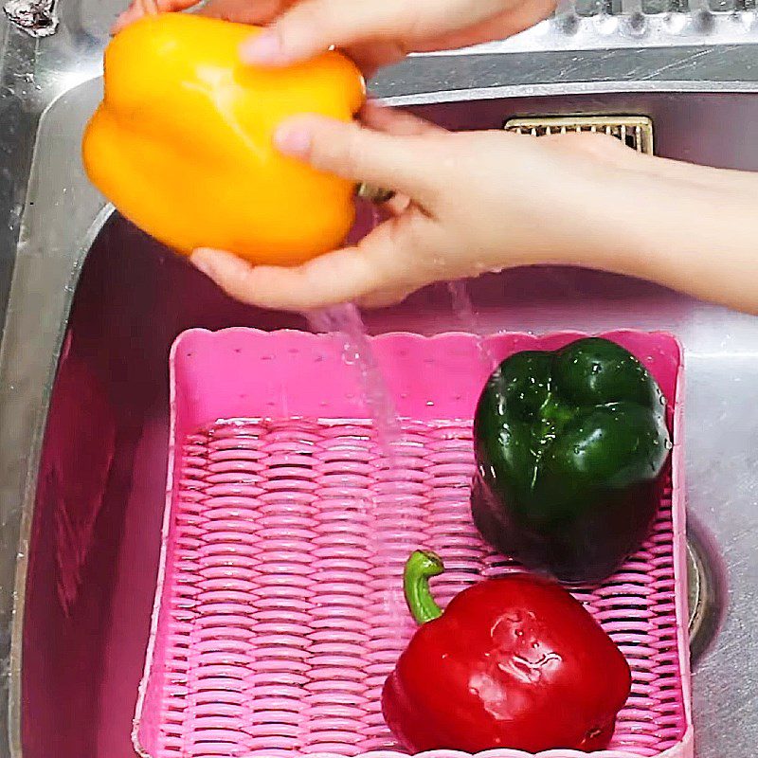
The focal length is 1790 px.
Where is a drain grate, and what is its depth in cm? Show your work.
Location: (591, 123)
Edge pixels: (506, 121), (652, 133)
Size in the image = sqrt((652 - 506)^2 + (133 - 121)^2) = 146 px
Actual size ≈ 6.6 cm
Depth = focal length * actual size / size in the image = 1790 * 6.6 / 146 = 80.9 cm
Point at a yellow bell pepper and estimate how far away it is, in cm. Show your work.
Location: (217, 142)
Edge pixels: (105, 66), (348, 229)
Size in the image = sqrt((348 - 105)^2 + (229 - 66)^2) = 293 px
Actual size ≈ 10.6 cm
Depth = focal length * actual size / size in the image = 1790 * 10.6 / 293 = 64.8 cm
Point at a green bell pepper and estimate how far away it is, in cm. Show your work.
Location: (570, 459)
Edge pixels: (555, 576), (584, 339)
Size in the image = sqrt((584 - 555)^2 + (576 - 339)^2) = 239 px
Actual size ≈ 10.2 cm
Depth = focal length * actual size / size in the image = 1790 * 10.2 / 239 = 76.4 cm
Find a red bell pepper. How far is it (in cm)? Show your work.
Location: (503, 669)
Edge pixels: (401, 656), (630, 684)
Size in the image = sqrt((630 - 401)^2 + (684 - 656)^2) = 231 px
Actual size ≈ 9.2 cm
Depth = focal length * actual size / size in the image = 1790 * 9.2 / 231 = 71.3 cm
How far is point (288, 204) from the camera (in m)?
0.653
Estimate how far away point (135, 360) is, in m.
0.850
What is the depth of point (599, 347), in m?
0.768
